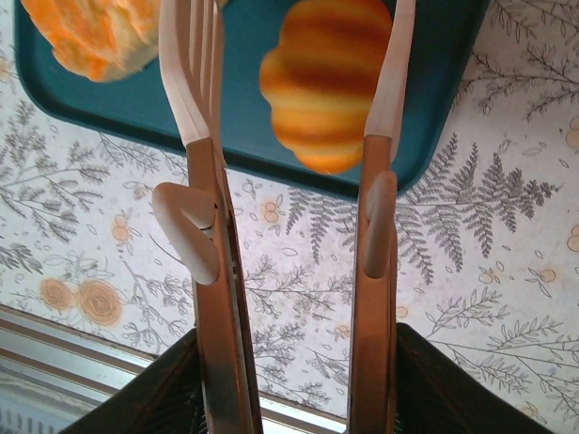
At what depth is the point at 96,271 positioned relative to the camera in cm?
28.1

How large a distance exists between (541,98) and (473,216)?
7.1cm

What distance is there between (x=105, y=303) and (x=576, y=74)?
0.34 metres

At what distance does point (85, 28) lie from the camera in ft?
0.60

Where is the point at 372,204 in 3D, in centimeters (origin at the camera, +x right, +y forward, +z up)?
(1.8, 8.1, 0.3)

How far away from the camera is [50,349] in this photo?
0.31m

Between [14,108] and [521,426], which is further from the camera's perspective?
[14,108]

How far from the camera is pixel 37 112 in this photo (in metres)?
0.26

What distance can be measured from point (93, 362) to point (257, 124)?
9.44 inches

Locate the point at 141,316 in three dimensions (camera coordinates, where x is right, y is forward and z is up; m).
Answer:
(-0.115, 0.282, -0.077)

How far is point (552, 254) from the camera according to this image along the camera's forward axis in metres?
0.21

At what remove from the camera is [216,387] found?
0.255 ft

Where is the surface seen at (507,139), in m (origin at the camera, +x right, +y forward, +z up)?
(0.120, 0.200, 0.043)

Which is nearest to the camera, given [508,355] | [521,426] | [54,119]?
[521,426]

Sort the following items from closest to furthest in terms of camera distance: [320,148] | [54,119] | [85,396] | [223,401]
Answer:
[223,401], [320,148], [54,119], [85,396]

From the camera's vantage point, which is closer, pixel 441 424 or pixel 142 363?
pixel 441 424

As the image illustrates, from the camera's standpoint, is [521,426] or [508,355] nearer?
[521,426]

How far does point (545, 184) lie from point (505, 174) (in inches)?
0.87

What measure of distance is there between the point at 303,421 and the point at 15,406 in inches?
10.58

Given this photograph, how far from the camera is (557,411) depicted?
23.0cm

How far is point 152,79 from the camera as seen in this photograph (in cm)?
22.9

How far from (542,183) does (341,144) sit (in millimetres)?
119

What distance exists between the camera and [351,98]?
166mm
